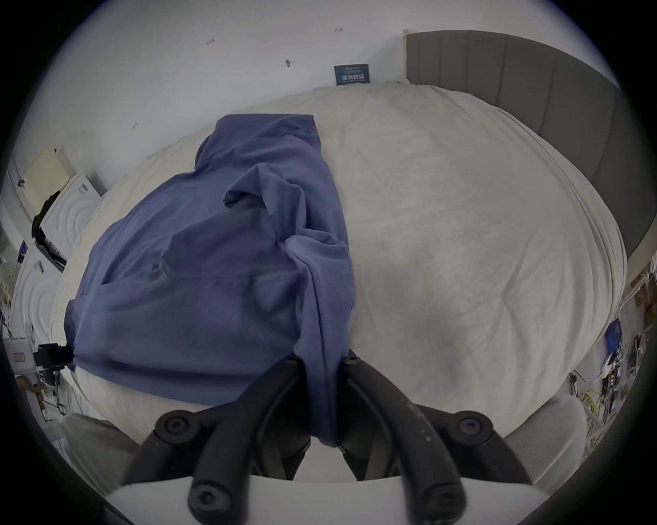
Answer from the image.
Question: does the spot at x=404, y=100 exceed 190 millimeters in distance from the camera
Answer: Yes.

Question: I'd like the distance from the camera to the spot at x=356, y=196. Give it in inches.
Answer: 7.1 inches or so.

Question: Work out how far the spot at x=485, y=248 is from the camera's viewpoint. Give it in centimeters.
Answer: Somewhere near 13.4 centimeters.

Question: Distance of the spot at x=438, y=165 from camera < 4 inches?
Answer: No.

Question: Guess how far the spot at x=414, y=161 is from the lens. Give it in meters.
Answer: That's 0.202 meters.

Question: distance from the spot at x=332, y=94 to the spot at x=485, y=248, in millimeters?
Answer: Best guess: 626 millimeters.

